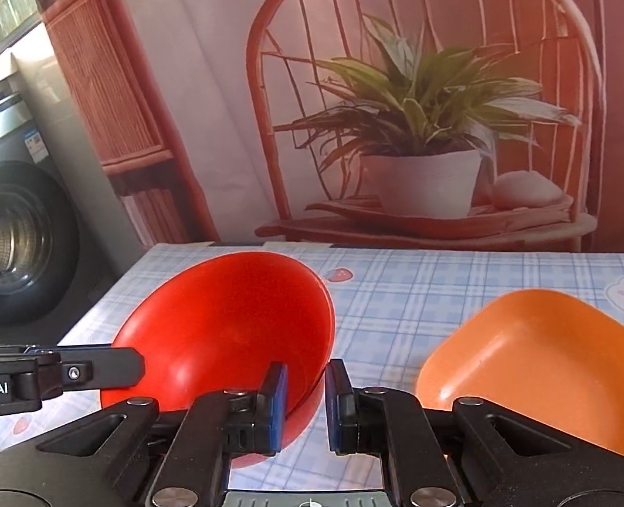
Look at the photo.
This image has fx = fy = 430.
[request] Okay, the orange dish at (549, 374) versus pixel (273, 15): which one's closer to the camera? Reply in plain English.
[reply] The orange dish at (549, 374) is the nearer one.
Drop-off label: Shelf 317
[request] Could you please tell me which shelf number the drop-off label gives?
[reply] The drop-off label gives shelf 317.
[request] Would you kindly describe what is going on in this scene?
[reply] A black gripper is at the rim of a tilted red bowl above a table with a light blue plaid covering, and another black gripper part reaches in from the left. An orange dish sits to the right. Behind the table is a backdrop showing a potted plant on a chair, with a front-loading machine off to the left.
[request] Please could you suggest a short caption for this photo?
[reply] Robot gripper at a red bowl
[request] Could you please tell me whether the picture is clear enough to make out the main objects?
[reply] Yes, the picture is clear enough to make out the main objects easily.
